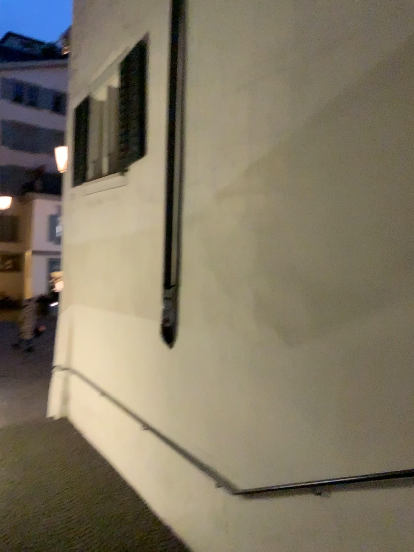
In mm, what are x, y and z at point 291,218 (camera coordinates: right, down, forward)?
(576, -354, 3119)

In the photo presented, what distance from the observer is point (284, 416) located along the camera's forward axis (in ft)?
10.3

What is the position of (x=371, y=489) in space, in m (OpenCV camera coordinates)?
(0.89, 1.19, 2.49)

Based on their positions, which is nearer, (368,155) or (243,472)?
(368,155)

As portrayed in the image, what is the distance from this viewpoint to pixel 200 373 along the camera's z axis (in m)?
4.16

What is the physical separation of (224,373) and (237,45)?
8.71 feet

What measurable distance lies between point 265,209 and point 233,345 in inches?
44.3

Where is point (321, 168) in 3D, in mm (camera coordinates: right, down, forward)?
(715, -632, 2854)

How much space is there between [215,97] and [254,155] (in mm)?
849

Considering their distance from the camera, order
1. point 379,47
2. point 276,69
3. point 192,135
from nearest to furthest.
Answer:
point 379,47
point 276,69
point 192,135

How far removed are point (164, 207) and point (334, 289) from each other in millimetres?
2579

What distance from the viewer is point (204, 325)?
411cm

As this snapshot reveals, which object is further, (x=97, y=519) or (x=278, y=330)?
(x=97, y=519)

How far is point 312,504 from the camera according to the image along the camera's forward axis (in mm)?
2861

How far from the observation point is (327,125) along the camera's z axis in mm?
2795

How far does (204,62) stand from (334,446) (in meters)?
3.34

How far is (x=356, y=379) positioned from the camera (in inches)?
103

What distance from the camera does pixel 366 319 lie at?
8.38 ft

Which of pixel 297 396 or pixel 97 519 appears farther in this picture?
pixel 97 519

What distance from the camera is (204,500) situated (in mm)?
4027

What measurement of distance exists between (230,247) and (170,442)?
2194 millimetres

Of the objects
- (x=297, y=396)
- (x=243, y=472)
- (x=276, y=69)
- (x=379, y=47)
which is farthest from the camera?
(x=243, y=472)

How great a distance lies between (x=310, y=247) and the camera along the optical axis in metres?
2.96
